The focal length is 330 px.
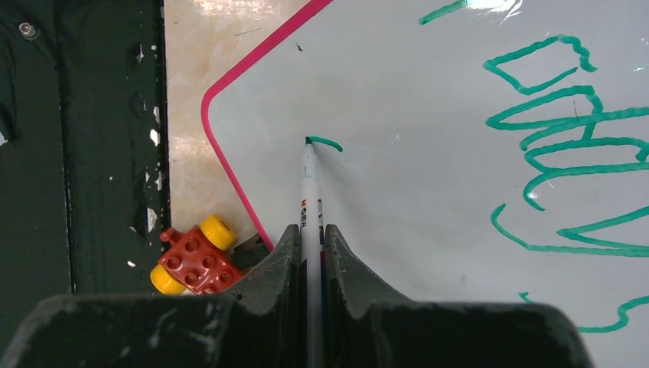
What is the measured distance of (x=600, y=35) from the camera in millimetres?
106

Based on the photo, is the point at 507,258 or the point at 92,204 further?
the point at 92,204

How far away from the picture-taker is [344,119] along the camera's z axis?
6.67 inches

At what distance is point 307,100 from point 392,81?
4.9 centimetres

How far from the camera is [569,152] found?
0.123 metres

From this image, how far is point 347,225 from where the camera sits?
19.5cm

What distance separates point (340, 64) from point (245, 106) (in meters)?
0.071

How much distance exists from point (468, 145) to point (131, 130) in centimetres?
22.3

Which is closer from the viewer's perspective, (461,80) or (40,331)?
(40,331)

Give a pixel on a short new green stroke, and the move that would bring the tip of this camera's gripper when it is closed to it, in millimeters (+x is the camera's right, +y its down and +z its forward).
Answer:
[325,142], offset (4, -44, 32)

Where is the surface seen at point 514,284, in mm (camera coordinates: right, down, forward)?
(90, 46, 155)

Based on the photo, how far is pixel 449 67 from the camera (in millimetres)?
134

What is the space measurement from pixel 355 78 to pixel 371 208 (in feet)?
0.226

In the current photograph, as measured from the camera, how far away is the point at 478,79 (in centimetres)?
13.0

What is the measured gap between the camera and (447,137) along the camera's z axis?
14.5cm

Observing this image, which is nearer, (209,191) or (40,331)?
(40,331)

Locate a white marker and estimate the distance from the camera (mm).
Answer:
[309,192], 154 mm

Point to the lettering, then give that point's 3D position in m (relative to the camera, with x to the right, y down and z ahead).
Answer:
(566, 131), at (0.089, -0.020, 0.121)

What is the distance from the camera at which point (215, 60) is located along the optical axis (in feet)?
0.807

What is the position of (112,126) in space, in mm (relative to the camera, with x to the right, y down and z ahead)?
(-150, -42, 232)
